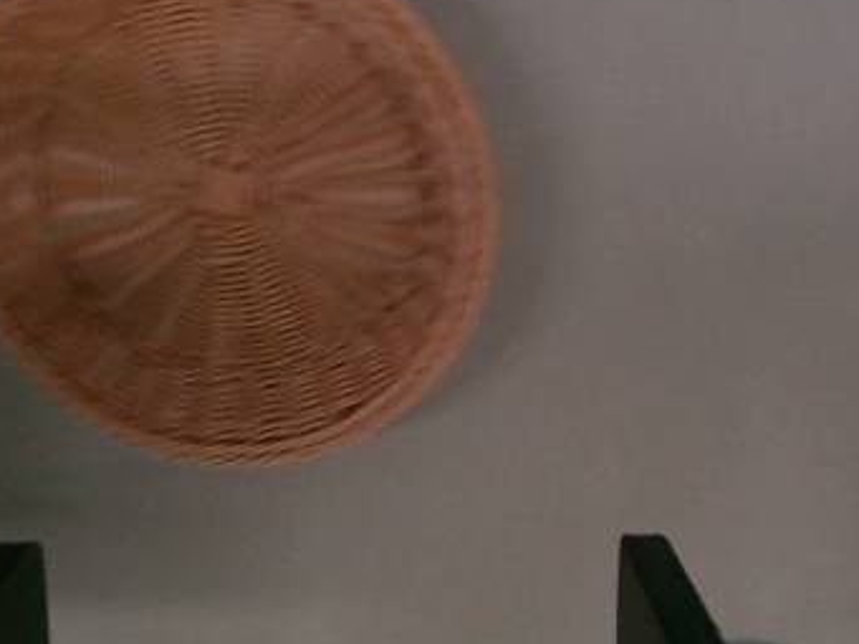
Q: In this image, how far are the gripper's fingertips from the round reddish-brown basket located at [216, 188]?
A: 40 cm
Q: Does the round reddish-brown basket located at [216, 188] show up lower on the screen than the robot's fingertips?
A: no
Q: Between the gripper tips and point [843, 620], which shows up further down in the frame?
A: point [843, 620]
